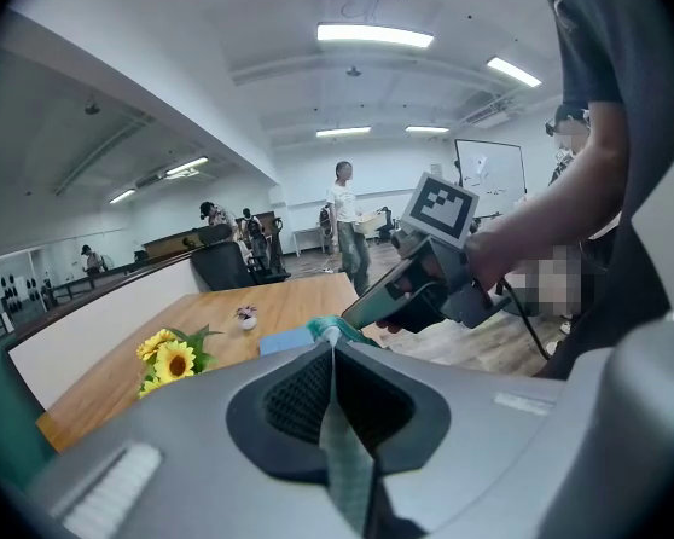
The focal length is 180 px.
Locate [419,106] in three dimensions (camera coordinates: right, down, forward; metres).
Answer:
(1.996, -3.805, 3.144)

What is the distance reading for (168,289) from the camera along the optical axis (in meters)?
0.806

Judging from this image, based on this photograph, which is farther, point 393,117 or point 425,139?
point 425,139

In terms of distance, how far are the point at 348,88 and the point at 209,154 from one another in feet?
10.816

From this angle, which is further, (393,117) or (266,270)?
(393,117)

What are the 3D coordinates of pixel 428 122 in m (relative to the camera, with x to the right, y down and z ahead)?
(2.501, -3.915, 3.731)

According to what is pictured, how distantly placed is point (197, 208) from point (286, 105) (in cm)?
361.3

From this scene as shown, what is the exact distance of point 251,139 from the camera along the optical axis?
260.1 centimetres

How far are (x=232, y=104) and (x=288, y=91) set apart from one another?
1.101m

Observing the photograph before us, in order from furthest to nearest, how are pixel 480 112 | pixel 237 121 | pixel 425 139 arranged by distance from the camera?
pixel 425 139
pixel 480 112
pixel 237 121

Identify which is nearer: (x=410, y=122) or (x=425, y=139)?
(x=410, y=122)

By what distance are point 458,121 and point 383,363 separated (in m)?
6.184

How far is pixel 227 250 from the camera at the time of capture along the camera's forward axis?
135.6cm

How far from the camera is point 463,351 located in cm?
120.5

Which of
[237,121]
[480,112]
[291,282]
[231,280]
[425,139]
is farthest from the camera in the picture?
[425,139]

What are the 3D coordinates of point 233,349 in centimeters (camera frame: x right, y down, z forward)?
(-30.1, 24.1, 47.6)

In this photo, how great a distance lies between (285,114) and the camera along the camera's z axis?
2.953 m

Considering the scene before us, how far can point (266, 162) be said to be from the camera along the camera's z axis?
11.391 ft

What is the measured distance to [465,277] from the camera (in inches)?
5.95

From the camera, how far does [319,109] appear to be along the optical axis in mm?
2999

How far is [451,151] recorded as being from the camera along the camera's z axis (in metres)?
4.596

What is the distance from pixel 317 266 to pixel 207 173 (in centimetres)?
396.7

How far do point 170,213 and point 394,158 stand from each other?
6658 millimetres
